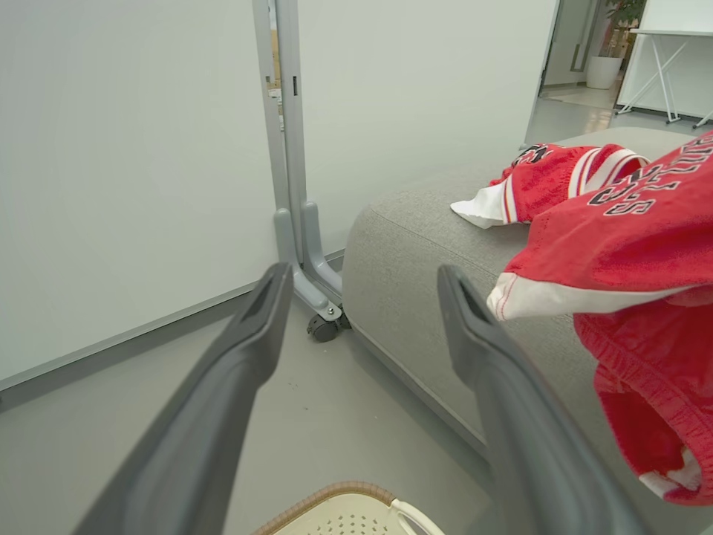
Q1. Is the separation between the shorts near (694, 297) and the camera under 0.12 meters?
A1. no

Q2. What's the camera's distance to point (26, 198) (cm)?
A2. 50.1 centimeters

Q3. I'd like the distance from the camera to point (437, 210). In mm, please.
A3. 528 millimeters

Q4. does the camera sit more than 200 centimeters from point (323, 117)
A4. no

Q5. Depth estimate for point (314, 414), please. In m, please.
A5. 0.631 meters

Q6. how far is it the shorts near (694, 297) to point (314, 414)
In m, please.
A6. 0.573 meters

